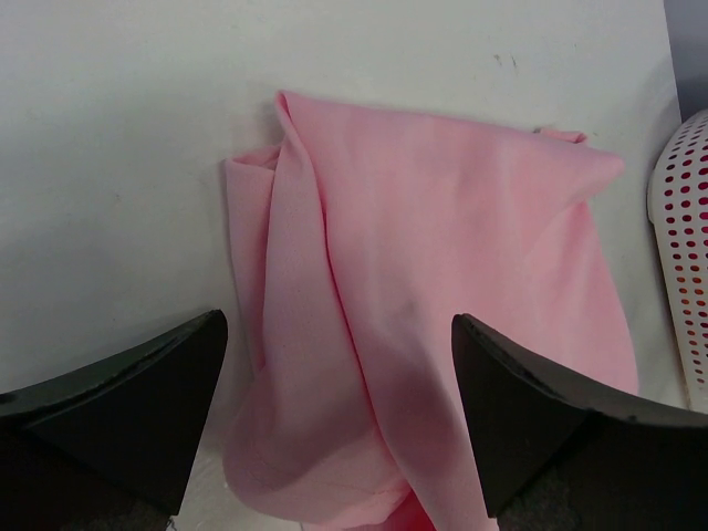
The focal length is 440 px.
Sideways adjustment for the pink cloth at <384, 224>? Roughly 1.7 centimetres to the right.
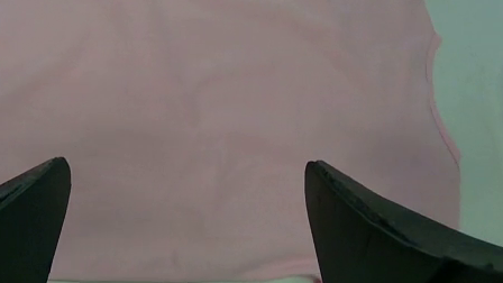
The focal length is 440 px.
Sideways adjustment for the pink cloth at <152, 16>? Roughly 4.2 centimetres to the left.
